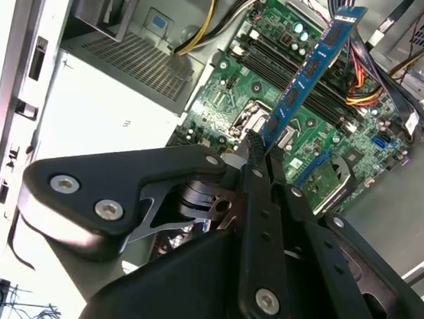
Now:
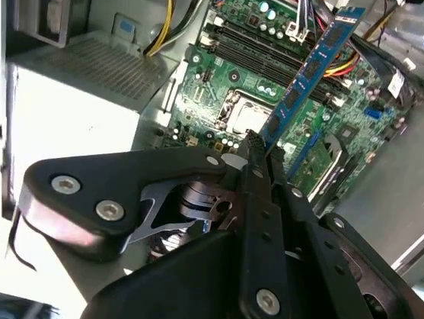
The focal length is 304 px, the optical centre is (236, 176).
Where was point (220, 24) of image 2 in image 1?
[255, 37]
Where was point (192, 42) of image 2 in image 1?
[222, 48]
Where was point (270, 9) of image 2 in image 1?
[304, 31]
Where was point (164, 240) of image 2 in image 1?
[170, 239]
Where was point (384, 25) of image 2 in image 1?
[409, 66]
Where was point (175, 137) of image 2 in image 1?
[188, 137]
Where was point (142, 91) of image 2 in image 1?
[178, 92]
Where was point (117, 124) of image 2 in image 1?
[155, 123]
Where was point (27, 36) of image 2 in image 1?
[79, 23]
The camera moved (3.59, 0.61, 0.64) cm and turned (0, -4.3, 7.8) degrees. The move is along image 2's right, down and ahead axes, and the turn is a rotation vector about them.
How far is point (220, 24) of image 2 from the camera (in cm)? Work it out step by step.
Same point in image 1: (255, 37)
Lens distortion: small
Corrected for the turn = (255, 37) rotated by (0, 4.3, -7.8) degrees = (259, 33)
Disparity in x = 259 - 220 = 39 px
Pixels from centre = 259 - 236 = 23 px
Depth = (focal length * move right - pixels from centre * move ahead) / disparity = (304 * 3.59 - 23 * 0.64) / 39 = (1091.36 - 14.72) / 39 = 1076.64 / 39 = 27.6 cm
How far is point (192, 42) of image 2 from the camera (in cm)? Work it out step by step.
Same point in image 1: (222, 48)
Lens distortion: small
Corrected for the turn = (222, 48) rotated by (0, 4.3, -7.8) degrees = (228, 50)
Disparity in x = 228 - 192 = 36 px
Pixels from centre = 228 - 236 = -8 px
Depth = (focal length * move right - pixels from centre * move ahead) / disparity = (304 * 3.59 - (-8) * 0.64) / 36 = (1091.36 - (-5.12)) / 36 = 1096.48 / 36 = 30.5 cm
